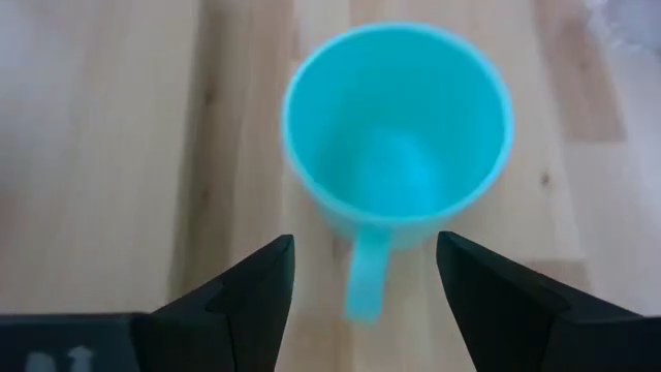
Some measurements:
How much should the claw move across and up or down to aim at the handle?
=> right 0.2 cm and down 1.3 cm
Does reaching the blue mug mean moving the hand left or right?
=> right
Determine the axial distance between the fingertips and the handle.
=> 0.7 cm
Ignoring left-right and up-down, how far ahead of the fingers along the tool axis is the blue mug?
=> 9.7 cm
